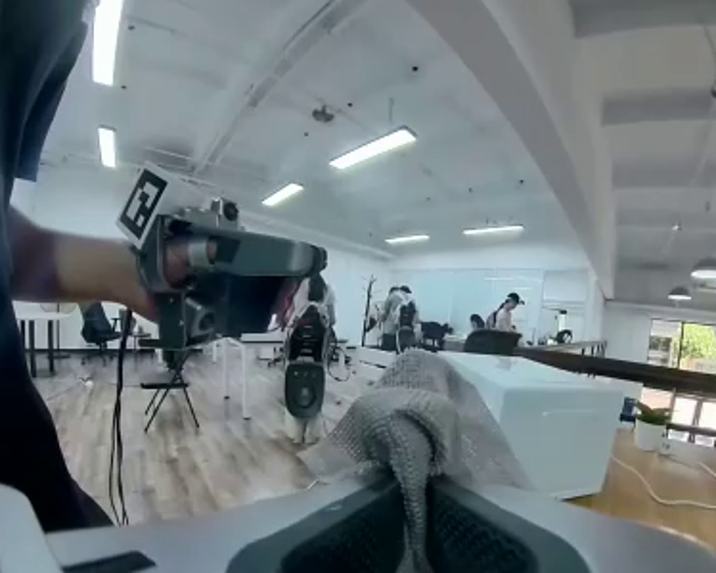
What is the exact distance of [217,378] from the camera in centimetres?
385.4

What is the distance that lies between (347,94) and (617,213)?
4872mm

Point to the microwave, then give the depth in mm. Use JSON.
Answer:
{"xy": [548, 422], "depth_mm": 400}

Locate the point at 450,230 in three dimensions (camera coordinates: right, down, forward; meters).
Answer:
(1.971, -1.248, 6.081)

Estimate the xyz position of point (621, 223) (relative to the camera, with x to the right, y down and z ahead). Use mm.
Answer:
(4710, -1378, 3988)

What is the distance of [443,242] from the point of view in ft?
20.201

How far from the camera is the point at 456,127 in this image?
351.2cm

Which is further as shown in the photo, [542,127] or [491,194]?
[491,194]

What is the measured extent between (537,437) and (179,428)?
8.940 ft

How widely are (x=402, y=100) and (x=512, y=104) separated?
245.4cm

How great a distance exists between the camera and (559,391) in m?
0.405

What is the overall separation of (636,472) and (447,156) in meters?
4.598

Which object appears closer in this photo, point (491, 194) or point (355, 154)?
point (355, 154)

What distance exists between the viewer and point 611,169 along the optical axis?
10.346 ft

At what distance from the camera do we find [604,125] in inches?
93.27

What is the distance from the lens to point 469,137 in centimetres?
363.1

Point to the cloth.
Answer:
(406, 430)

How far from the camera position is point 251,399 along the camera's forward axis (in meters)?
3.164

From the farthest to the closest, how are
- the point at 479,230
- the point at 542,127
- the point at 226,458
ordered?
the point at 479,230
the point at 226,458
the point at 542,127
